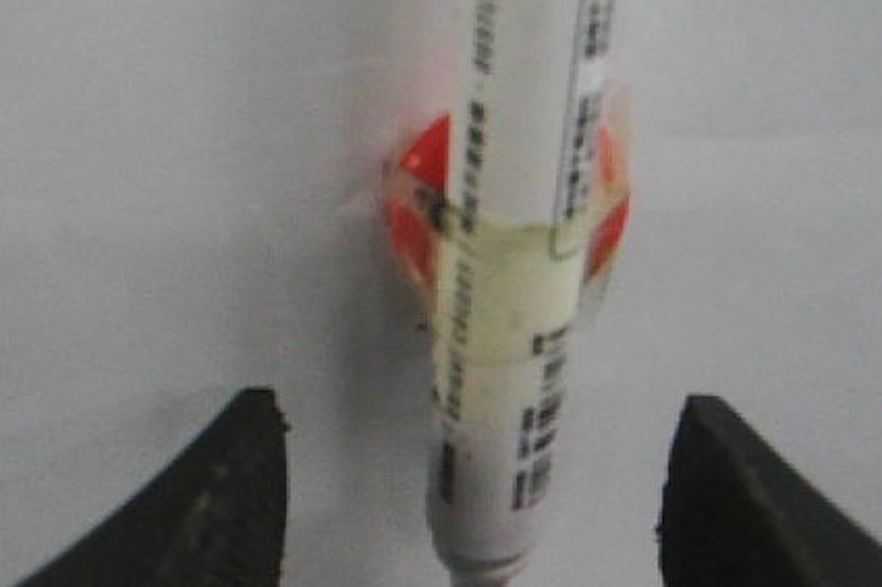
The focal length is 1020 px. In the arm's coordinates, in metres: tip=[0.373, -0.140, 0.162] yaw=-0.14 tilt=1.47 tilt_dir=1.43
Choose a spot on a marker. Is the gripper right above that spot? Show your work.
Marker: at (526, 131)
Where the gripper would land: (481, 463)
Offset right in the image ≈ 0.002 m
Offset up in the image ≈ -0.001 m
Image right, in the arm's axes = (cos(yaw), sin(yaw)) = (cos(-0.14), sin(-0.14)) = (0.990, -0.140)
Image up, in the arm's axes = (-sin(yaw), cos(yaw)) = (0.140, 0.990)
Move = offset right × image right + offset up × image up = 0.002 × (0.990, -0.140) + (-0.001) × (0.140, 0.990) = (0.002, -0.001) m
New position = tip + move = (0.373, -0.140) + (0.002, -0.001) = (0.375, -0.141) m
Distance to move = √(0.002² + (-0.001)²) = 0.002 m
Lined up (within 0.02 m)? 0.002 < 0.02, so yes
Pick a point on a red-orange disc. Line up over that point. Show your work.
Red-orange disc: at (592, 189)
Where the gripper would land: (481, 463)
Offset right in the image ≈ 0.010 m
Offset up in the image ≈ 0.006 m
Image right, in the arm's axes = (cos(yaw), sin(yaw)) = (cos(-0.14), sin(-0.14)) = (0.990, -0.140)
Image up, in the arm's axes = (-sin(yaw), cos(yaw)) = (0.140, 0.990)
Move = offset right × image right + offset up × image up = 0.010 × (0.990, -0.140) + 0.006 × (0.140, 0.990) = (0.011, 0.005) m
New position = tip + move = (0.373, -0.140) + (0.011, 0.005) = (0.384, -0.135) m
Distance to move = √(0.011² + 0.005²) = 0.012 m
Lined up before moving (within 0.02 m)? 0.012 < 0.02, so yes
